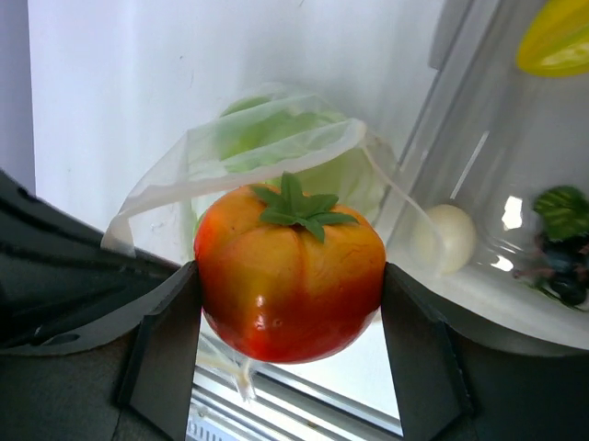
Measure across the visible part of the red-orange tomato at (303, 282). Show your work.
Physical span ≈ 6.9 cm
Edge pixels: (197, 262), (380, 298)
Apparent span = √((380 − 197)² + (298 − 262)²) = 187 px
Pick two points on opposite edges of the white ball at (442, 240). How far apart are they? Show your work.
Physical span ≈ 5.1 cm
Edge pixels: (427, 264), (463, 210)
Apparent span = √((463 − 427)² + (264 − 210)²) = 65 px
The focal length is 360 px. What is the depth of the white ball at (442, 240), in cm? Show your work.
Depth = focal length × physical span / apparent span = 360 × 5.1 / 65 = 28.2 cm
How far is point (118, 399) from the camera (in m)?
0.073
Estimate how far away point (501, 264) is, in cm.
30.6
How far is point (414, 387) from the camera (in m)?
0.108
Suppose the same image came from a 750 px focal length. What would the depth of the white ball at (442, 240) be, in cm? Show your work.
Depth = focal length × physical span / apparent span = 750 × 5.1 / 65 = 58.8 cm
